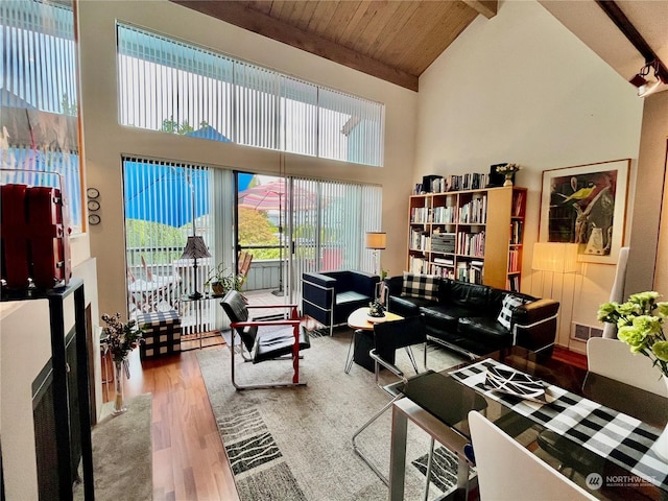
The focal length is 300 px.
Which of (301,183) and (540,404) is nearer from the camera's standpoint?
(540,404)

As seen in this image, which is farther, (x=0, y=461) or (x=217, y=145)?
(x=217, y=145)

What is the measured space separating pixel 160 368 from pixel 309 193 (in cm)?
288

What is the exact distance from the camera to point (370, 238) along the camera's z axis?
4523 millimetres

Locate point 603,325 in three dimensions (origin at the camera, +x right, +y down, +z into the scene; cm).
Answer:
(291, 81, 324)

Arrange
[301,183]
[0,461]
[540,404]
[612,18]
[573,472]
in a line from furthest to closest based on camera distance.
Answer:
1. [301,183]
2. [612,18]
3. [540,404]
4. [573,472]
5. [0,461]

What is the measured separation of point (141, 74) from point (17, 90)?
2633 millimetres

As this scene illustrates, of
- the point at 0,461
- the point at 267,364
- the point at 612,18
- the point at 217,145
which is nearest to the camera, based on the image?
the point at 0,461

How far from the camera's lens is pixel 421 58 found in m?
5.10

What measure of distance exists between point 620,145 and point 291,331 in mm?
3990

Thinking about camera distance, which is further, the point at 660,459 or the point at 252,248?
the point at 252,248

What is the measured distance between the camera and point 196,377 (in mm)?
2822

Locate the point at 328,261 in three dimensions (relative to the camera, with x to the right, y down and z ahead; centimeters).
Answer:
(-9, 17, 479)

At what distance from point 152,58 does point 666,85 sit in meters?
4.67

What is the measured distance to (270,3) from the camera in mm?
3824

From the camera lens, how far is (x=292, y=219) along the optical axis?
14.3 ft

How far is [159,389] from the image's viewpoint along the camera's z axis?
8.54 ft

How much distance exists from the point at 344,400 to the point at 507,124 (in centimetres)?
415

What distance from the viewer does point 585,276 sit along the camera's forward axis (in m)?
3.52

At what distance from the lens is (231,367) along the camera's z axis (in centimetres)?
283

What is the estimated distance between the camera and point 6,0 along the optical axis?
118 centimetres

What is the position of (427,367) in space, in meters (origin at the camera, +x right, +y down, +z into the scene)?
(0.95, 1.19, 3.05)

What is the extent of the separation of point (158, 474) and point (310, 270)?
310cm
